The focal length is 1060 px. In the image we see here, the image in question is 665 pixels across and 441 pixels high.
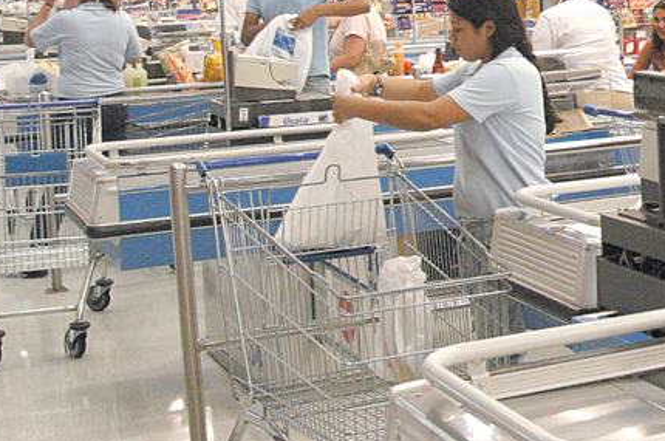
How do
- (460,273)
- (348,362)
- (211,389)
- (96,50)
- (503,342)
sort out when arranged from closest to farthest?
1. (503,342)
2. (348,362)
3. (460,273)
4. (211,389)
5. (96,50)

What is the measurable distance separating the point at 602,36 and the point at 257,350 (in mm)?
3568

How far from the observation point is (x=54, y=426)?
3.78 metres

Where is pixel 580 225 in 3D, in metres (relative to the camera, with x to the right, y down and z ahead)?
(0.56, 0.01, 2.40)

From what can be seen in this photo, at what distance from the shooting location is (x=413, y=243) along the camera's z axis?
295 cm

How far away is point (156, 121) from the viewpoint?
559 cm

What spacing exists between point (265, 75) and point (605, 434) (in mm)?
3072

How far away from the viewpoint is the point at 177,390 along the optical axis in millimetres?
4116

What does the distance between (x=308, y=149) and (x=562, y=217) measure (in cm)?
111

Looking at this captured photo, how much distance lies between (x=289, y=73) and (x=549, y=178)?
1.28 metres

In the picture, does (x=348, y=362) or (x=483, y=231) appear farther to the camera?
(x=483, y=231)

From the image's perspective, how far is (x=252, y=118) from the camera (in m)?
4.36

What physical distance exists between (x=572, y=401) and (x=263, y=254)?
127cm

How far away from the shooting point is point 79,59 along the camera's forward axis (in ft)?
18.4

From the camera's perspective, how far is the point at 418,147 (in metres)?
4.06

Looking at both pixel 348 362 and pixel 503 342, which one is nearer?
pixel 503 342

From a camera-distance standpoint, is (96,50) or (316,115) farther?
(96,50)

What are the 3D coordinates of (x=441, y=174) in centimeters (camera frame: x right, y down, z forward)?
(39, -17, 381)

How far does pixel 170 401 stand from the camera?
4.00 meters

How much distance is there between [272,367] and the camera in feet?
8.97

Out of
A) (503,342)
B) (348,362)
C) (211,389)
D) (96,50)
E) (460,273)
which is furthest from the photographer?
(96,50)

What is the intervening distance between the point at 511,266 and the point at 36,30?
380cm

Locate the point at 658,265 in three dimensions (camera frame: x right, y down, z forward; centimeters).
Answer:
(60, 8, 198)
